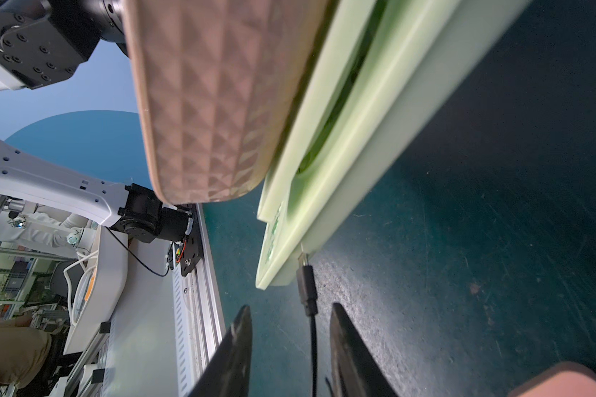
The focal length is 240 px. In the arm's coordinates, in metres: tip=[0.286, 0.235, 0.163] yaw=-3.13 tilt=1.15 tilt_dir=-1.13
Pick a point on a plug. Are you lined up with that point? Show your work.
Plug: at (305, 284)
Going straight down, the gripper lands at: (418, 328)
Error right in the image ≈ 0.009 m (measured parallel to the ground, though from here the point appears left of the landing spot)
Error up in the image ≈ 0.013 m
Image right, in the arm's axes = (cos(yaw), sin(yaw)) = (cos(-3.13), sin(-3.13)) = (-1.000, -0.012)
Image up, in the arm's axes = (-sin(yaw), cos(yaw)) = (0.012, -1.000)
Move = error right × image right + error up × image up = 0.009 × (-1.000, -0.012) + 0.013 × (0.012, -1.000) = (-0.009, -0.013) m
Goal = tip + move = (0.286, 0.235) + (-0.009, -0.013) = (0.277, 0.222) m
Distance to move = √((-0.009)² + (-0.013)²) = 0.016 m
Lined up (within 0.02 m)? 0.016 < 0.02, so yes
